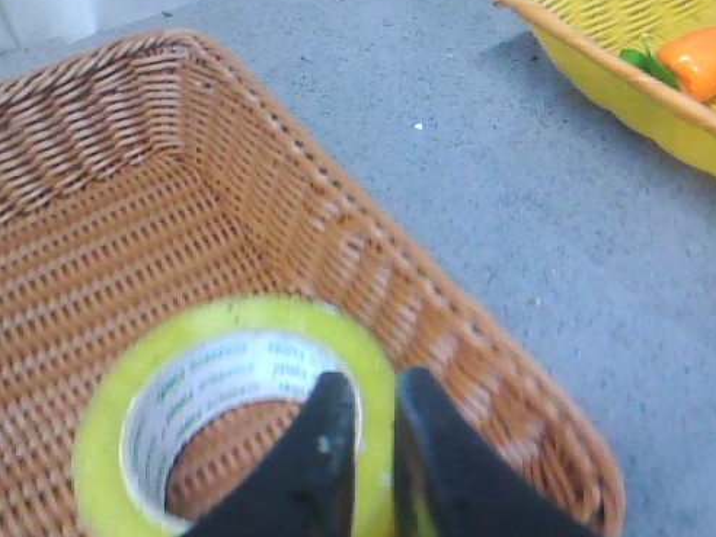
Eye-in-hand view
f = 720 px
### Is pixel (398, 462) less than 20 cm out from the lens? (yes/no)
yes

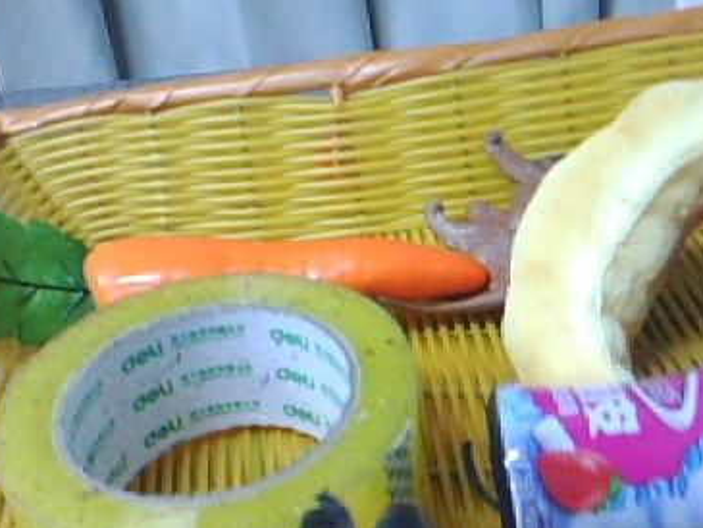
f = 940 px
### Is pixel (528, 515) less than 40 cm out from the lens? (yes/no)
yes

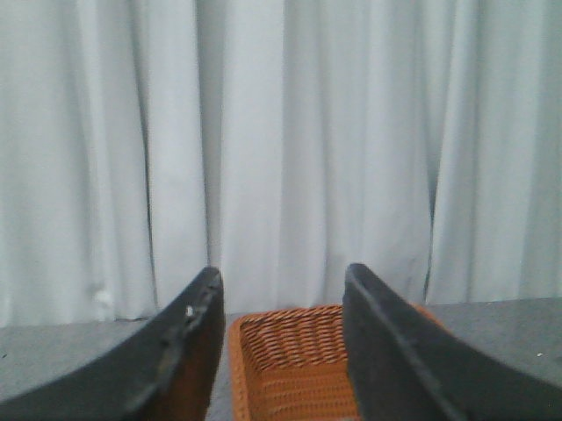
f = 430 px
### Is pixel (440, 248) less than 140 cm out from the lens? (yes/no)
yes

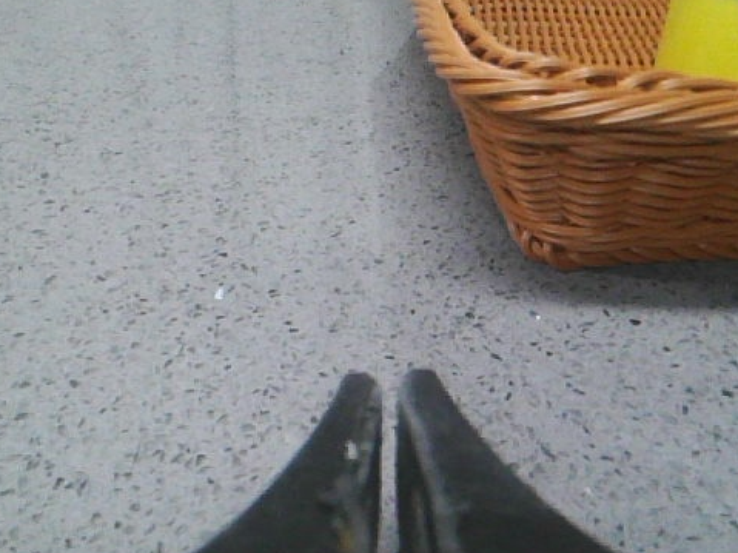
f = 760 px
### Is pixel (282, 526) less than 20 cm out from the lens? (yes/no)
yes

